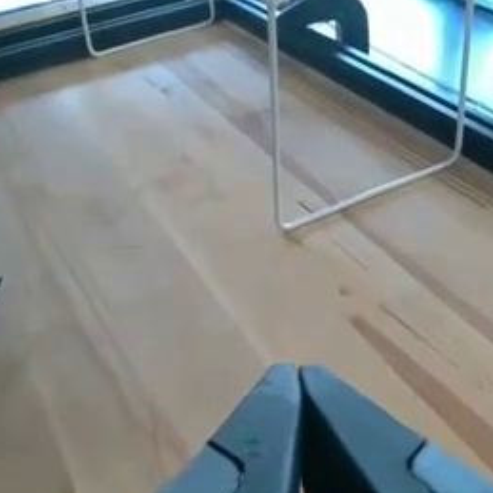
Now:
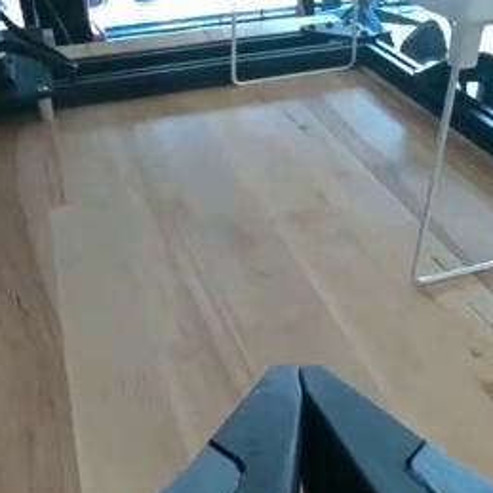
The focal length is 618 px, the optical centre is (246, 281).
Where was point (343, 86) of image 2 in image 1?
[206, 43]
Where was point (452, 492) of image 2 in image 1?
on the gripper
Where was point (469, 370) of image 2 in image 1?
[337, 308]
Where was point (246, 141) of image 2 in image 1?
[107, 113]
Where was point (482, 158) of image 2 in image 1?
[344, 97]
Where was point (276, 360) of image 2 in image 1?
[145, 331]
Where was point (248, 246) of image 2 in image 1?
[112, 220]
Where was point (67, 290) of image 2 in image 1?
out of view
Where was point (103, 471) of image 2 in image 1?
out of view
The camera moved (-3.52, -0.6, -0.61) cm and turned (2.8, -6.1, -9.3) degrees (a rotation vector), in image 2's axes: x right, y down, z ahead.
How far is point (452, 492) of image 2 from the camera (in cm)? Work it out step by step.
Same point in image 1: it moves with the camera, so can't triangulate
Depth ≈ 6.3 cm
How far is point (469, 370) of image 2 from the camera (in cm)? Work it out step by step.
Same point in image 1: (337, 308)
Lens distortion: small
With the camera's turn undone = (337, 308) rotated by (-2.8, 6.1, 9.3) degrees = (398, 359)
Disparity in x = 398 - 469 = -71 px
Pixels from centre = 398 - 246 = 152 px
Depth = (focal length * move right - pixels from centre * move ahead) / disparity = (618 * (-3.52) - 152 * (-0.61)) / (-71) = (-2175.36 - (-92.72)) / (-71) = -2082.64 / (-71) = 29.3 cm
